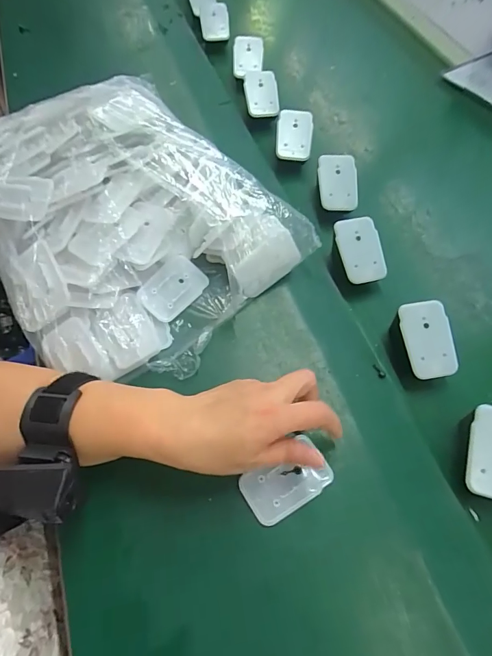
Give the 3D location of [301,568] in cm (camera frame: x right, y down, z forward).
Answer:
(4.1, 17.7, 28.2)

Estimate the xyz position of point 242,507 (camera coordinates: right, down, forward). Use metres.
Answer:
(-0.002, 0.140, 0.300)

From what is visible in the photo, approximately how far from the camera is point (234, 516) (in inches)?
11.72

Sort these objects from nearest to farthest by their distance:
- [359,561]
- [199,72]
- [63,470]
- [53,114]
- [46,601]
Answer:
[63,470] < [359,561] < [46,601] < [53,114] < [199,72]

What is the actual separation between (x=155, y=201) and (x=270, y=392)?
0.216 meters

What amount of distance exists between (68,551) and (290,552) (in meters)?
0.158

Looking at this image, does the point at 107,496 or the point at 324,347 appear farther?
the point at 324,347

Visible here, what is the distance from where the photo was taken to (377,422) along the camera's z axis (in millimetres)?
335

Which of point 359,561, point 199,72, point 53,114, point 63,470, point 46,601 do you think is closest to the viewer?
point 63,470

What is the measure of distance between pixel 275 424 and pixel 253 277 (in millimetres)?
157

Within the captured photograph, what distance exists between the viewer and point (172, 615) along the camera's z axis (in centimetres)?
26.5

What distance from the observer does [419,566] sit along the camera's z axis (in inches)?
11.07

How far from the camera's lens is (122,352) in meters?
0.334

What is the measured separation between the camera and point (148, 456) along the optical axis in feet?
0.869

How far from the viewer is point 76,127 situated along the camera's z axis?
1.228ft

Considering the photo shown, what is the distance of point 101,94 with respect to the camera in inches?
15.83

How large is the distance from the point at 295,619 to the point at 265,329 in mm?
227

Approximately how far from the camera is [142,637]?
257mm

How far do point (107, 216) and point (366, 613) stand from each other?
372mm

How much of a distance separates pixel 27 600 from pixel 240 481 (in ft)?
0.626

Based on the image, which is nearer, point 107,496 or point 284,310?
point 107,496

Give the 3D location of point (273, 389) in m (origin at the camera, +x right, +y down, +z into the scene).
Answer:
(0.020, 0.046, 0.285)

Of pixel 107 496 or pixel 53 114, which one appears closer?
pixel 107 496
